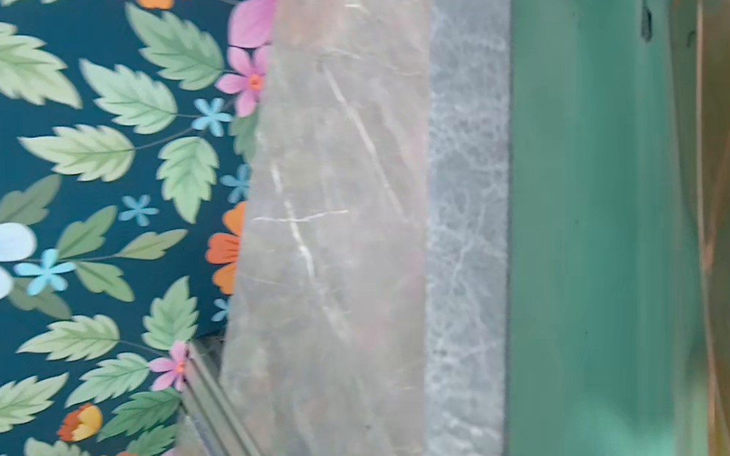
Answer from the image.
The surface at (x=354, y=202) vs the surface at (x=174, y=437), which is nearer the lens?
Answer: The surface at (x=354, y=202)
I need to know which of the surface at (x=345, y=201) and the surface at (x=484, y=373) is farther from the camera.
Answer: The surface at (x=345, y=201)
So is the surface at (x=23, y=65) further from the camera than 0.73 m, would you say? (Y/N)
Answer: N
distance from the surface at (x=155, y=390) to the surface at (x=23, y=65)? No need to be exact.
Answer: Around 0.32 m
What's the depth of the surface at (x=155, y=390) in this frame? No need to be exact.
Answer: Around 0.57 m
distance from camera to the surface at (x=444, y=362)? No need to be exact.
Answer: Around 0.08 m
